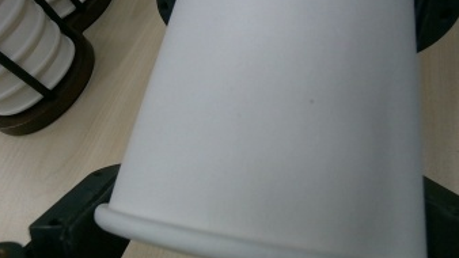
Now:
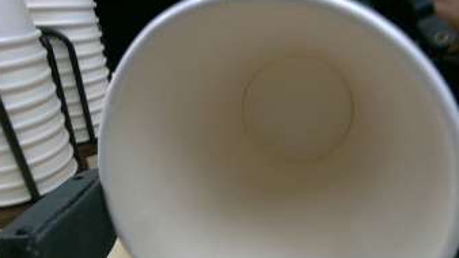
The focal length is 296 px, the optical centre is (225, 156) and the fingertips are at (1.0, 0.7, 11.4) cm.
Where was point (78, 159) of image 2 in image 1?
[71, 36]
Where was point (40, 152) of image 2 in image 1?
[19, 44]
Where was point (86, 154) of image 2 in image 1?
[80, 27]
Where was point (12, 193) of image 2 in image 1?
[22, 95]
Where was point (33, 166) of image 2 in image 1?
[21, 61]
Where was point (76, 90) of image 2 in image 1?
out of view
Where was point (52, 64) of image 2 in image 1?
out of view
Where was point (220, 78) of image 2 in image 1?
out of view
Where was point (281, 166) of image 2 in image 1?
out of view
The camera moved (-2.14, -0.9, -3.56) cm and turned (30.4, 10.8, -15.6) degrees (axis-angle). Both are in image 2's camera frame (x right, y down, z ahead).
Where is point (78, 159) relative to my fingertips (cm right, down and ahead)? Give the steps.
Match in image 1: (71, 36)
Lens distortion: small
Without the rotation = (71, 36) rotated by (-30.4, -10.8, 15.6) degrees = (32, 150)
Shift in x = 32 - 78 = -46 px
Pixels from centre = 32 - 225 = -193 px
Depth = (focal length * move right - pixels from centre * move ahead) / shift = (296 * (-2.14) - (-193) * (-3.56)) / (-46) = (-633.44 - 687.08) / (-46) = -1320.52 / (-46) = 28.7 cm
Right of the camera = (x - centre x) * depth / focal length = (78 - 225) * 28.7 / 296 = -14.3 cm
Down from the camera = (y - centre y) * depth / focal length = (159 - 156) * 28.7 / 296 = 0.3 cm
Offset = (right, down, depth) - fingertips = (-14.3, 0.3, 28.7) - (1.0, 0.7, 11.4) = (-15.3, -0.4, 17.3) cm
Would the fingertips close on that exact spot? no
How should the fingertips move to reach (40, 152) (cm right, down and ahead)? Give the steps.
Match in image 1: (19, 44)
Lens distortion: small
Without the rotation = (19, 44) rotated by (-30.4, -10.8, 15.6) degrees = (-28, 140)
Shift in x = -28 - 40 = -68 px
Pixels from centre = -28 - 225 = -253 px
Depth = (focal length * move right - pixels from centre * move ahead) / shift = (296 * (-2.14) - (-253) * (-3.56)) / (-68) = (-633.44 - 900.68) / (-68) = -1534.12 / (-68) = 22.6 cm
Right of the camera = (x - centre x) * depth / focal length = (40 - 225) * 22.6 / 296 = -14.1 cm
Down from the camera = (y - centre y) * depth / focal length = (152 - 156) * 22.6 / 296 = -0.3 cm
Offset = (right, down, depth) - fingertips = (-14.1, -0.3, 22.6) - (1.0, 0.7, 11.4) = (-15.1, -1.0, 11.2) cm
Would the fingertips close on that exact spot? no
